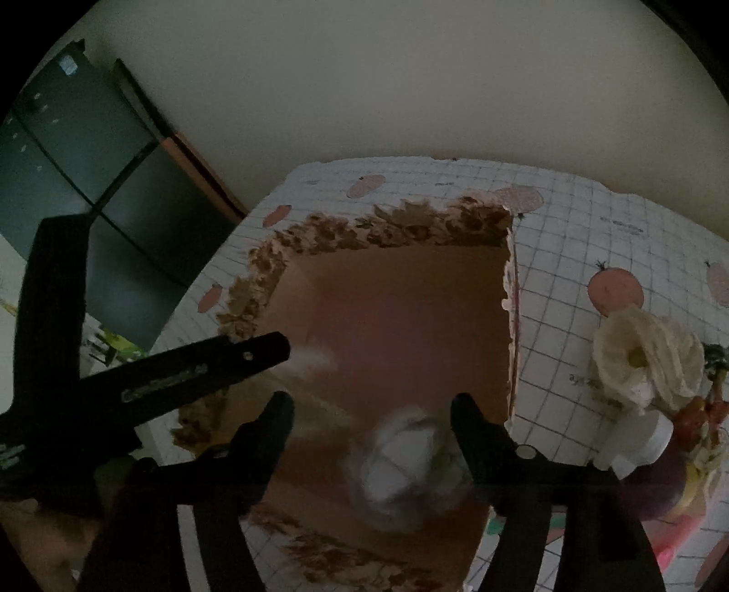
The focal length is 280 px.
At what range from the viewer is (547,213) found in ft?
0.884

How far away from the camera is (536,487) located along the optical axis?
0.055 meters

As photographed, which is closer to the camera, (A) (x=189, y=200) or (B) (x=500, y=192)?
(B) (x=500, y=192)

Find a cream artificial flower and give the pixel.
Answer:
[646, 355]

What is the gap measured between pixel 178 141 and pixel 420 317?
1.331m

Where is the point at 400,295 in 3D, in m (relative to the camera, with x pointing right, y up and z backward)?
(0.029, 0.022, -0.272)

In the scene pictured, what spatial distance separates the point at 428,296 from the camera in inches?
10.16

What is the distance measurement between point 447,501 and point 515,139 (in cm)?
48.2

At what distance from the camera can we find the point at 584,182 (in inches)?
10.53

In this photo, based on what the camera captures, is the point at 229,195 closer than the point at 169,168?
No

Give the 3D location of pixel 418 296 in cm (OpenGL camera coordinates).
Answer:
(4.6, 2.1, -26.3)

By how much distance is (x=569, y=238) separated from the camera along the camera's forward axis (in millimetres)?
242

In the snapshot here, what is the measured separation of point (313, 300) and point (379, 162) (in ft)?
1.096

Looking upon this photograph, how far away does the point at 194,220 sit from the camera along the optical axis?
43.01 inches

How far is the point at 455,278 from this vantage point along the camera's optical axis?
227mm

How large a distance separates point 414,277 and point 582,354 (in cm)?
16.8

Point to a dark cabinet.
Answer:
(91,181)

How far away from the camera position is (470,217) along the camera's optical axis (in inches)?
6.77

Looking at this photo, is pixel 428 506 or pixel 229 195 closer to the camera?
pixel 428 506
